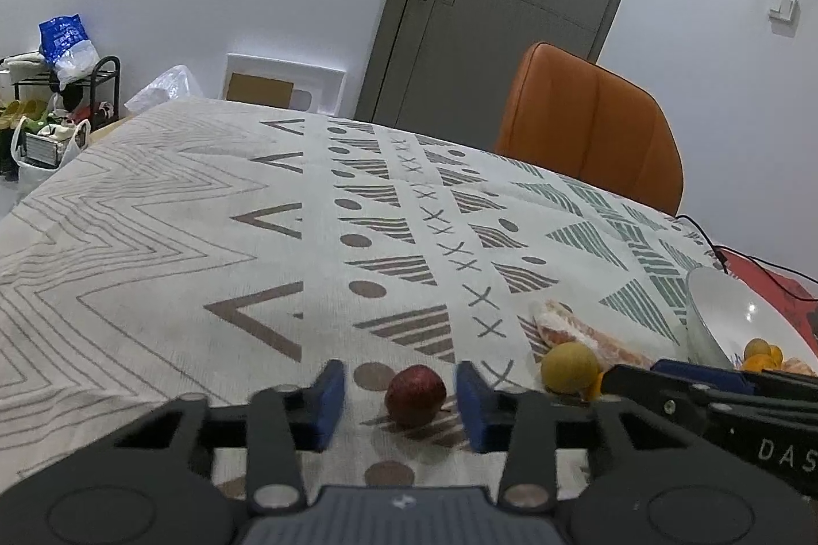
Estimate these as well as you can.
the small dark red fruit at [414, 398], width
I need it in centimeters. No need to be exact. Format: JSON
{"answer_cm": 2}
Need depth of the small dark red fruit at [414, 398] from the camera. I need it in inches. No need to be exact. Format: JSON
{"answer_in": 6}
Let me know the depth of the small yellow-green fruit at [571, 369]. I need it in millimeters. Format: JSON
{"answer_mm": 192}
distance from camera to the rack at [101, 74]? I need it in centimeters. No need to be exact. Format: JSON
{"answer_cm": 122}
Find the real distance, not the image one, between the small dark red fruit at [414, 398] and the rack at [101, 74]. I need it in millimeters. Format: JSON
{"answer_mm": 1771}
